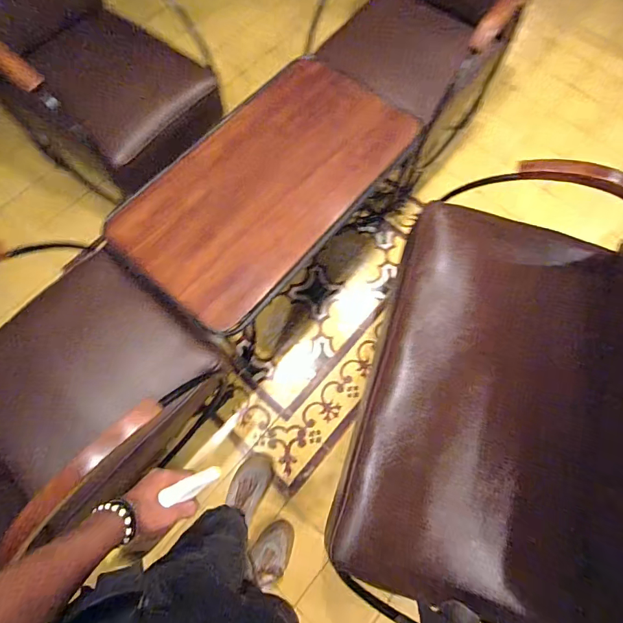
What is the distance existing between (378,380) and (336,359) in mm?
418

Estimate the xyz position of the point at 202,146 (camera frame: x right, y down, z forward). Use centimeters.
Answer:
(-32.0, -48.7, 112.5)

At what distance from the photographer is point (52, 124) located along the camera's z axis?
1.555 meters

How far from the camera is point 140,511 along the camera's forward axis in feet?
1.733

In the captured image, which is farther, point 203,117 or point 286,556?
point 203,117

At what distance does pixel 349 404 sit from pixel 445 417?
0.427 meters

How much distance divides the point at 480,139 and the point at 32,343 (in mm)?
1944

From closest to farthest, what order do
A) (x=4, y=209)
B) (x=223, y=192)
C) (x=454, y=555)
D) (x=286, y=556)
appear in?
(x=454, y=555)
(x=223, y=192)
(x=286, y=556)
(x=4, y=209)

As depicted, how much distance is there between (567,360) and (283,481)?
90.2cm

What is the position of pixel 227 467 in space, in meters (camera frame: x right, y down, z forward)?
(-0.275, 0.503, 1.275)

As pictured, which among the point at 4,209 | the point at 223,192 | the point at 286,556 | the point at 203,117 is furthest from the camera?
the point at 4,209

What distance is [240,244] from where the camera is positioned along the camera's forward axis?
1026mm

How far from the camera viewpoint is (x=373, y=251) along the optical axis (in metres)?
1.567

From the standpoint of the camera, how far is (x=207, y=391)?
1.099 metres

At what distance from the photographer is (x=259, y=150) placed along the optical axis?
3.691 ft

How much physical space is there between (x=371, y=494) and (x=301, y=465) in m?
0.440

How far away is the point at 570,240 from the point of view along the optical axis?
3.509 ft

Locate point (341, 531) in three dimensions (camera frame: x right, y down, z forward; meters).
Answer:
(0.067, 0.491, 0.895)

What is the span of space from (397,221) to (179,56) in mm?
967

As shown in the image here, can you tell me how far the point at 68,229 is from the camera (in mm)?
1748

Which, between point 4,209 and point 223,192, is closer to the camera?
point 223,192

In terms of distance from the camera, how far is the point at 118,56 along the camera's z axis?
1169 mm
